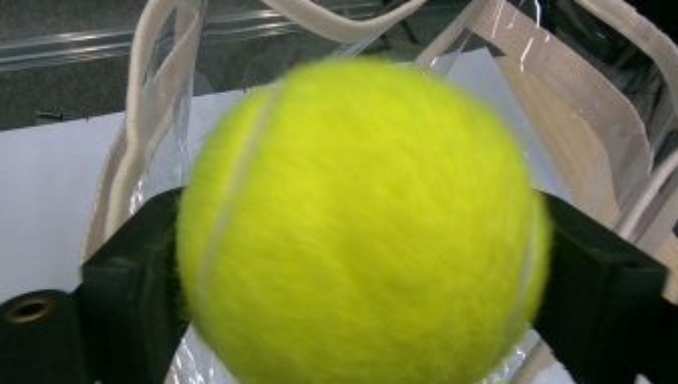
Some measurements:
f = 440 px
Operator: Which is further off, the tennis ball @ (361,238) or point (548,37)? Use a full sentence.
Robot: Of the two, the tennis ball @ (361,238) and point (548,37), the farther is point (548,37).
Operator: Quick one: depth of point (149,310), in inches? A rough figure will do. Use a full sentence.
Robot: Looking through the camera, point (149,310) is about 3 in away.
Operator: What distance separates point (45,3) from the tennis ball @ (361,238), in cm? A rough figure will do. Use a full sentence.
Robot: The Euclidean distance from point (45,3) to the tennis ball @ (361,238) measures 145 cm.
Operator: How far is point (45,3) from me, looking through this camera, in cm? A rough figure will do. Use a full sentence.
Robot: Point (45,3) has a depth from the camera of 114 cm.
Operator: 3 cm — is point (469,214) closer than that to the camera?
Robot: No.
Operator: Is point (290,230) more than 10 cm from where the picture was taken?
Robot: No.
